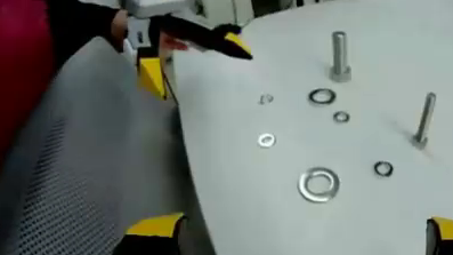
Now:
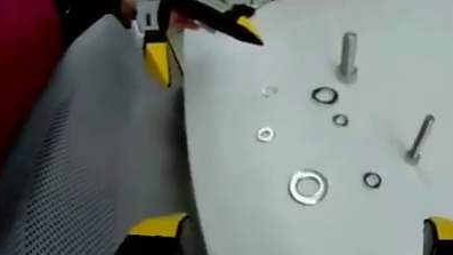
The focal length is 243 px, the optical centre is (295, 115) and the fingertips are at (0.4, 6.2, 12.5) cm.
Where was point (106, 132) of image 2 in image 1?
[103, 147]
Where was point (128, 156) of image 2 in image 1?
[126, 170]
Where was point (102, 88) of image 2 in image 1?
[96, 107]
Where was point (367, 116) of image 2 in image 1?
[368, 110]
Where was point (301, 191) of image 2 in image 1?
[311, 189]
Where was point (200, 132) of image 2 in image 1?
[198, 147]
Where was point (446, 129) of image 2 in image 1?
[449, 111]
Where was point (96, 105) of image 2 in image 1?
[91, 122]
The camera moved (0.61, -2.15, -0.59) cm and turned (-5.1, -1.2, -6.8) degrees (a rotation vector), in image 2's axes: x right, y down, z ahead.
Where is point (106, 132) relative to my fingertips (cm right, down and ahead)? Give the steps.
In image 1: (103, 147)
Lens distortion: large, but it mostly cancels out here
Without the rotation = (103, 147) rotated by (5.1, 1.2, 6.8) degrees = (111, 103)
Parallax in y = 103 - 132 = -29 px
Pixels from centre = 103 - 115 = -12 px
Depth = (focal length * move down - pixels from centre * move ahead) / parallax = (243 * (-2.15) - (-12) * (-0.59)) / (-29) = (-522.45 - 7.08) / (-29) = -529.53 / (-29) = 18.3 cm
Right of the camera ~ -18.4 cm
Down from the camera ~ 1.6 cm
Offset = (right, down, depth) - fingertips = (-18.4, 1.6, 18.3) - (0.4, 6.2, 12.5) = (-18.8, -4.6, 5.8) cm
Would closing now pinch that exact spot? no
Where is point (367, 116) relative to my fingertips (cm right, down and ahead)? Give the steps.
In image 1: (368, 110)
Lens distortion: small
Without the rotation = (368, 110) rotated by (5.1, 1.2, 6.8) degrees = (375, 97)
Parallax in y = 97 - 116 = -19 px
Pixels from centre = 97 - 115 = -18 px
Depth = (focal length * move down - pixels from centre * move ahead) / parallax = (243 * (-2.15) - (-18) * (-0.59)) / (-19) = (-522.45 - 10.62) / (-19) = -533.07 / (-19) = 28.1 cm
Right of the camera ~ 8.6 cm
Down from the camera ~ 0.1 cm
Offset = (right, down, depth) - fingertips = (8.6, 0.1, 28.1) - (0.4, 6.2, 12.5) = (8.2, -6.1, 15.6) cm
Would closing now pinch that exact spot? no
